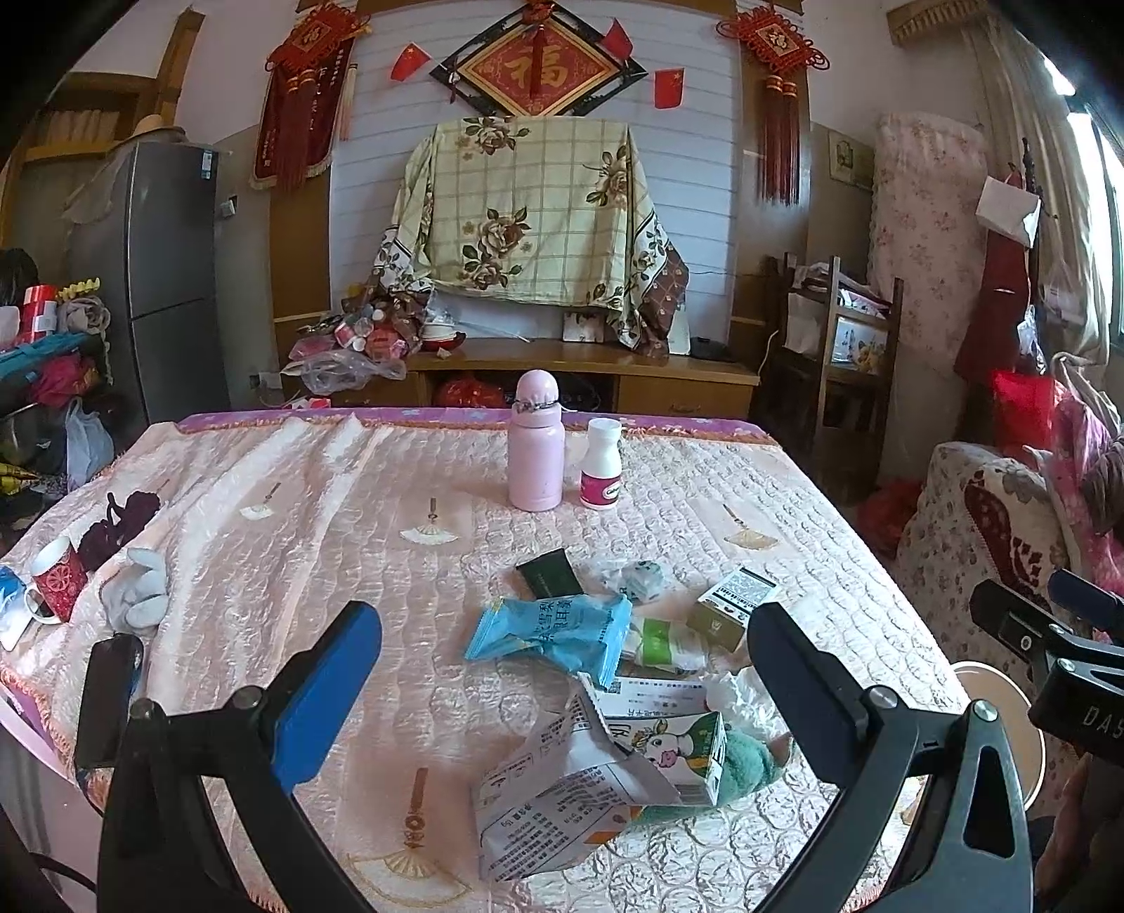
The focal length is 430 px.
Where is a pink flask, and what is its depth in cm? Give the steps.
Location: (536, 435)
Edges: (536, 369), (536, 511)
Span in pixels = 511 - 369 = 142 px
Actual span: about 17.2 cm
Distance = focal length * actual span / span in pixels = 430 * 17.2 / 142 = 52.1 cm
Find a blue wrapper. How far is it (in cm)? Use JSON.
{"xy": [575, 632], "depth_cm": 31.3}
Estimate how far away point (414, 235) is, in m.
1.342
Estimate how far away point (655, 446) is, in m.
0.725
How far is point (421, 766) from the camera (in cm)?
23.7
